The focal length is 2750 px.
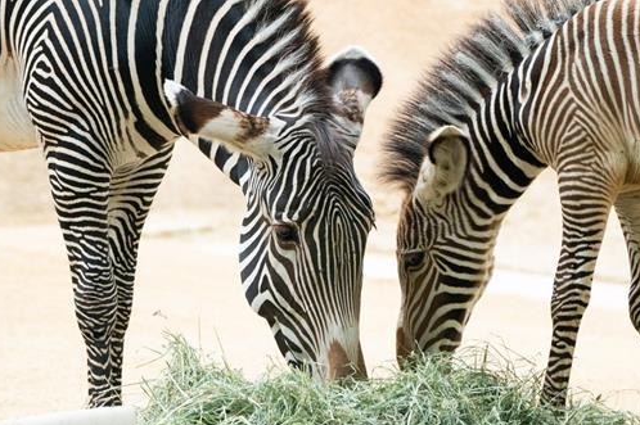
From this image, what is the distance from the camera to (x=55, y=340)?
22122mm

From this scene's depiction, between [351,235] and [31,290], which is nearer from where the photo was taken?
[351,235]

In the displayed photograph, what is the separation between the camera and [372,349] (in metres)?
21.2

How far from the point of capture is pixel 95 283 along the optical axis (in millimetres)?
11152

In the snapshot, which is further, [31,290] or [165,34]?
[31,290]

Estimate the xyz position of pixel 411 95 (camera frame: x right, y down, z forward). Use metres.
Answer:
(0.44, -0.56, 13.21)

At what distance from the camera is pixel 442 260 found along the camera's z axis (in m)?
12.5

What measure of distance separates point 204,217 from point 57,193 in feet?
64.4

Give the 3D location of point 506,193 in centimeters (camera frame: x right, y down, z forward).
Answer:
(85, -9, 1252)

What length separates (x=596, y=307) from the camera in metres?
26.0

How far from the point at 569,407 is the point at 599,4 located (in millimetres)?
2465

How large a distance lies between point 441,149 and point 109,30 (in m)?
1.80

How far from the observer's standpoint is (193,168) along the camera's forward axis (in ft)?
103

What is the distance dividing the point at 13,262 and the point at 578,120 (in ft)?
52.7

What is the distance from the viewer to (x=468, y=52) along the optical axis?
1280 centimetres

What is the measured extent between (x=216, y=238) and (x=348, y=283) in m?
20.4

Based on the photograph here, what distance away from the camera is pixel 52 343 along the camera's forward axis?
21.9 metres

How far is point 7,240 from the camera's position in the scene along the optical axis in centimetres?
2913

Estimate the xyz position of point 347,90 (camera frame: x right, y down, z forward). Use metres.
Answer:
(0.11, -0.48, 10.82)

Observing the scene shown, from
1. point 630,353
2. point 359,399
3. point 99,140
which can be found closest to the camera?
point 359,399

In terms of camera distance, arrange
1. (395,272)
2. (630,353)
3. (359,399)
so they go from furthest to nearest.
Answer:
(395,272) → (630,353) → (359,399)

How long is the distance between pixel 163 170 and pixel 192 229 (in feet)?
58.4

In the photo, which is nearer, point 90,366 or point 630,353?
point 90,366
